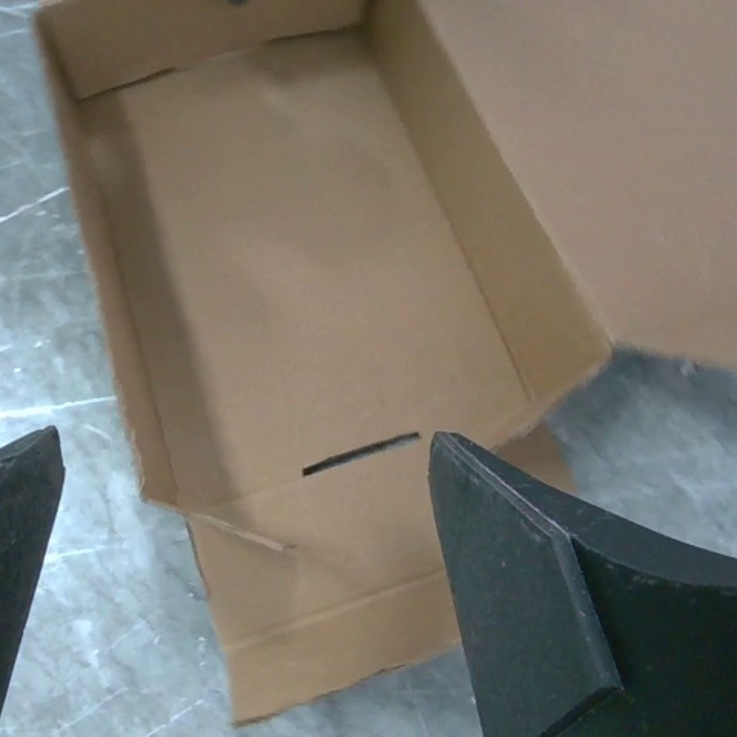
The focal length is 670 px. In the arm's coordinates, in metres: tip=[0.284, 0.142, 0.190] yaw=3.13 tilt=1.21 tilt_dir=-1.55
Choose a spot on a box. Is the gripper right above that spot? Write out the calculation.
Box: at (300, 292)
Spot straight below the gripper: (290, 528)
Error right in the image: about 0.005 m
Error up in the image: about 0.121 m
Image right, in the arm's axes = (cos(yaw), sin(yaw)) = (cos(3.13), sin(3.13)) = (-1.000, 0.012)
Image up, in the arm's axes = (-sin(yaw), cos(yaw)) = (-0.012, -1.000)
Move = error right * image right + error up * image up = 0.005 * (-1.000, 0.012) + 0.121 * (-0.012, -1.000) = (-0.006, -0.121) m
Target = tip + move = (0.284, 0.142) + (-0.006, -0.121) = (0.278, 0.021) m
Distance to move = sqrt((-0.006)^2 + (-0.121)^2) = 0.121 m
Lined up (within 0.02 m)? 0.121 >= 0.02, so no
